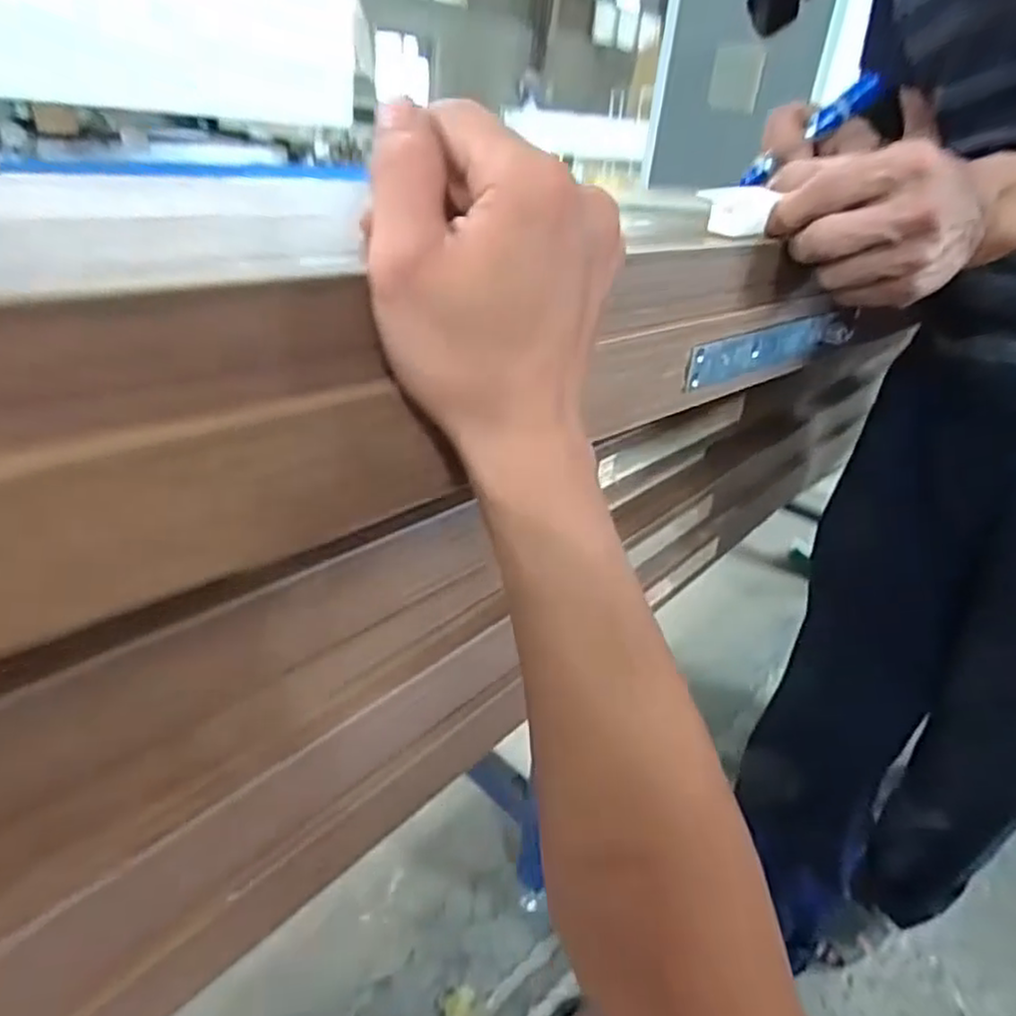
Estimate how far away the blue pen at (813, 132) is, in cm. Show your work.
Edge pixels: (739, 186), (882, 79)
Real size across the view ≈ 13.5 cm
Size in pixels = √((882 - 739)² + (186 - 79)²) = 179 px
Focal length ≈ 700 px
Distance = focal length · real size / size in pixels = 700 · 13.5 / 179 = 52.8 cm
